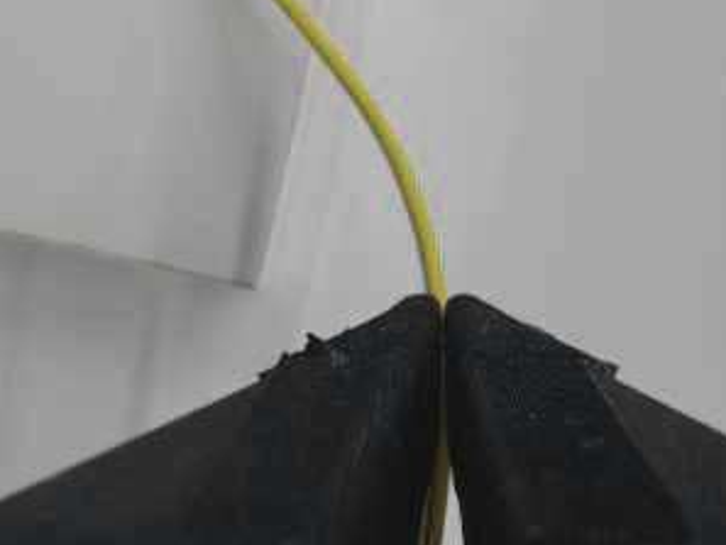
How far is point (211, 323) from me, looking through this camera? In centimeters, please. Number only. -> 21.8
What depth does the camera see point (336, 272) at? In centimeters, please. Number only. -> 22.0
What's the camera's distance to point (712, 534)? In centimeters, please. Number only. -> 8.1
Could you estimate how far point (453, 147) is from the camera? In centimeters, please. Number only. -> 22.1
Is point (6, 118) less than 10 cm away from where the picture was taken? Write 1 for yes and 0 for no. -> 0
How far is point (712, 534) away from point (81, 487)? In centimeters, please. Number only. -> 3.5
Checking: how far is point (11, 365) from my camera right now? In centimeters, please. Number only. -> 21.7
